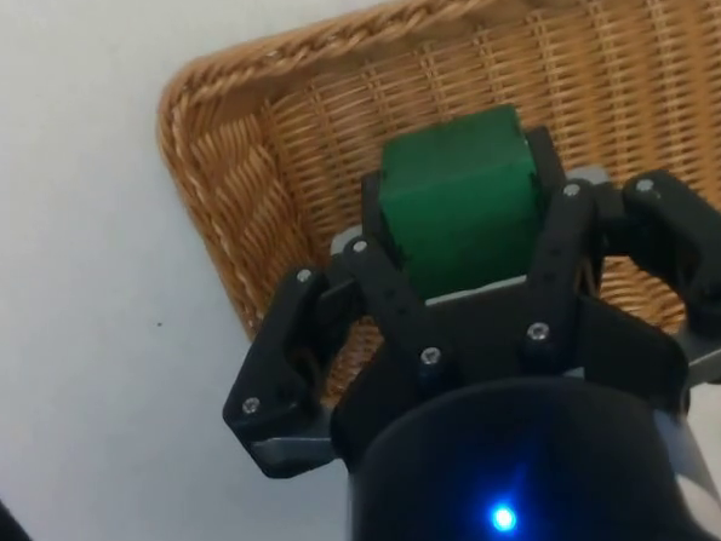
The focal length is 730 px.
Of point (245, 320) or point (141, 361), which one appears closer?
point (245, 320)

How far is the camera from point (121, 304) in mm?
428

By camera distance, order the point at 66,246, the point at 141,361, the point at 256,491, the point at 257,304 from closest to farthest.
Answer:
1. the point at 257,304
2. the point at 66,246
3. the point at 141,361
4. the point at 256,491

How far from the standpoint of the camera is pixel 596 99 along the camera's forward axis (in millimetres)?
345

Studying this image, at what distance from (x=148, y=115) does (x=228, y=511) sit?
27.4 cm

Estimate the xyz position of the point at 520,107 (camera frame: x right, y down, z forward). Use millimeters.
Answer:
(75, -77, 348)

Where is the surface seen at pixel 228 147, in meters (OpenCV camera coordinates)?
(-0.060, -0.056, 0.337)

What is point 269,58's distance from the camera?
11.43 inches

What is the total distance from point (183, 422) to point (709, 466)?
32.6 centimetres

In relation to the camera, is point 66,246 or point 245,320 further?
point 66,246

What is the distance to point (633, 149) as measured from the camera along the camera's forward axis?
35.5 cm

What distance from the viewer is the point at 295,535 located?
507 millimetres

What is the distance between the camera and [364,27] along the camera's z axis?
0.935 ft

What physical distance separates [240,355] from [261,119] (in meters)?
0.151

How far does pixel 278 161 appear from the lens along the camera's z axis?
367 millimetres

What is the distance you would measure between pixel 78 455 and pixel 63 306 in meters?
0.116

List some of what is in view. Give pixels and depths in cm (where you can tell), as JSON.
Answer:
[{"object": "basket", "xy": [232, 184], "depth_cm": 33.8}, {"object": "green block", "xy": [459, 200]}]

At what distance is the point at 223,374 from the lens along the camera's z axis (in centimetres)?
44.7
